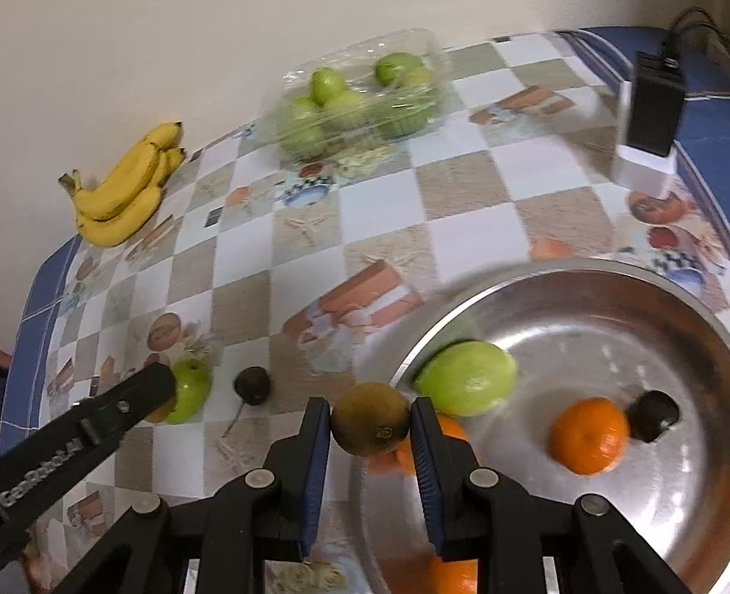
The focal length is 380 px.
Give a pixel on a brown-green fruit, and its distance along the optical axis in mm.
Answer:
[369,418], 113 mm

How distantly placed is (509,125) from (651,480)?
289 mm

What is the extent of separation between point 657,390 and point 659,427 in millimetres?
21

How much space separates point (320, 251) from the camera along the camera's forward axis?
29.1cm

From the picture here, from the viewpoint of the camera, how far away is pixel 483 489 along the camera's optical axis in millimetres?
68

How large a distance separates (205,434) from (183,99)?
0.410m

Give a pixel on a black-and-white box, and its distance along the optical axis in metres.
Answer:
(649, 120), 0.171 metres

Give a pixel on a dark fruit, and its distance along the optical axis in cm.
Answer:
(654, 415), 14.2 cm

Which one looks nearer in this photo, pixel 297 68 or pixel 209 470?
pixel 209 470

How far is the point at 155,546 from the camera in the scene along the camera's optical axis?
4.9 centimetres

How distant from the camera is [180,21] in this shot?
1.012ft

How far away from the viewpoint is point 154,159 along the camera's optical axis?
0.408 m

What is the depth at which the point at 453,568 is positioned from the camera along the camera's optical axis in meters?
0.141

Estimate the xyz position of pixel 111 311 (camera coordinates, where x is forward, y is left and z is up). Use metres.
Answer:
(0.380, 0.310, -0.014)

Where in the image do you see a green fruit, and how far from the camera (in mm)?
(466,377), 178 mm

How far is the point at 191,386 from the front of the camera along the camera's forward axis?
25.1 cm

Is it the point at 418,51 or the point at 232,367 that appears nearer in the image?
the point at 232,367

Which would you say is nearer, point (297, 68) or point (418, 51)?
point (418, 51)

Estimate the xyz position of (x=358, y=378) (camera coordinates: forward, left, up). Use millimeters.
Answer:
(235, 4, -52)

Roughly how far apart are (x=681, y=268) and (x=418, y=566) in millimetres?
246

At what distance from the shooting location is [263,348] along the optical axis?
272 mm
